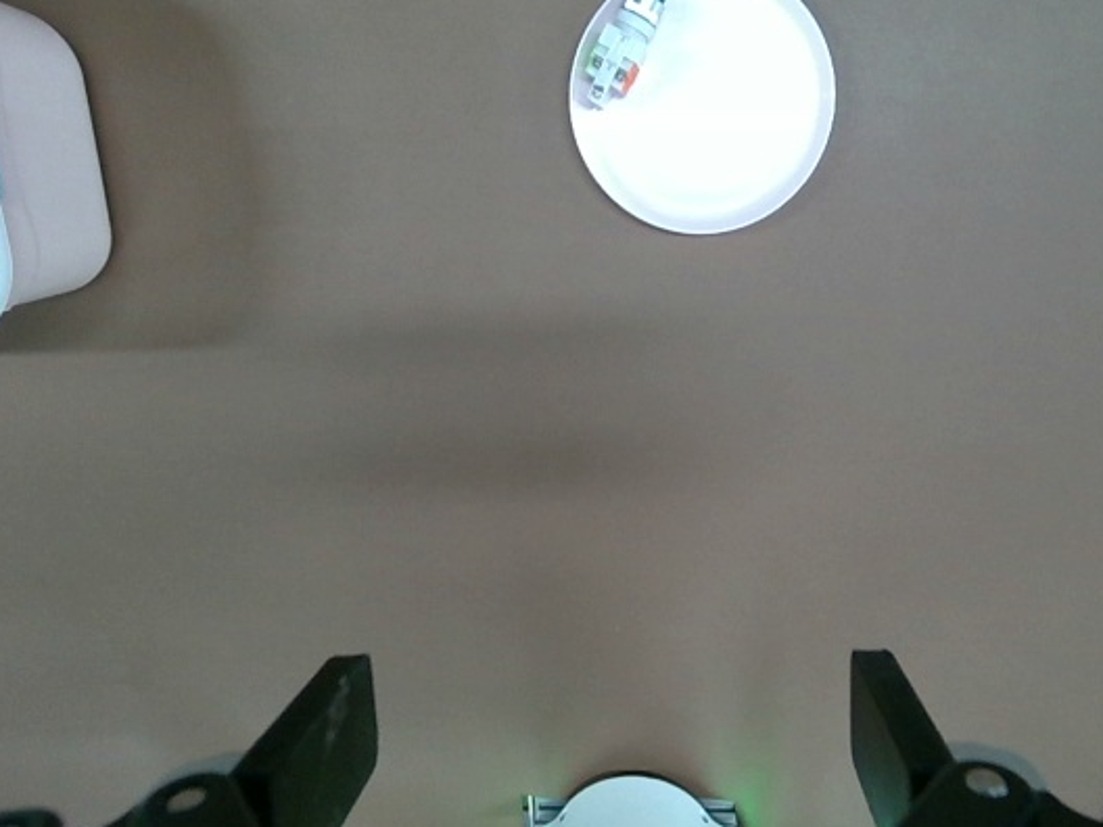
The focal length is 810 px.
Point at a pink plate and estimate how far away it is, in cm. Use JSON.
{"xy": [723, 120], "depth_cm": 57.9}
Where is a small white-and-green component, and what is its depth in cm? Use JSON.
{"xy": [621, 46], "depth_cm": 54.0}
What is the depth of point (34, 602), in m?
0.679
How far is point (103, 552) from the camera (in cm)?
66.8
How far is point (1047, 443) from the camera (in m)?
0.629
